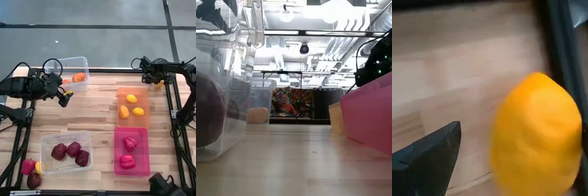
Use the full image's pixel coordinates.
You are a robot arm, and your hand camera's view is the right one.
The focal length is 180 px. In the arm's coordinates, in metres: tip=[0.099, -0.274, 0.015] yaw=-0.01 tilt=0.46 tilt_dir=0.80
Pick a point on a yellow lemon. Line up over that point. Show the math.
Yellow lemon: at (536, 135)
Where the gripper would land: (524, 128)
Error right in the image ≈ -0.001 m
Error up in the image ≈ -0.001 m
Image right, in the arm's axes = (cos(yaw), sin(yaw)) = (cos(-0.01), sin(-0.01)) = (1.000, -0.010)
Image up, in the arm's axes = (-sin(yaw), cos(yaw)) = (0.010, 1.000)
Move = error right * image right + error up * image up = -0.001 * (1.000, -0.010) + (-0.001) * (0.010, 1.000) = (-0.001, -0.001) m
New position = tip + move = (0.099, -0.274) + (-0.001, -0.001) = (0.098, -0.275) m
Distance to move = sqrt((-0.001)^2 + (-0.001)^2) = 0.001 m
Lined up before moving (within 0.02 m)? 0.001 < 0.02, so yes
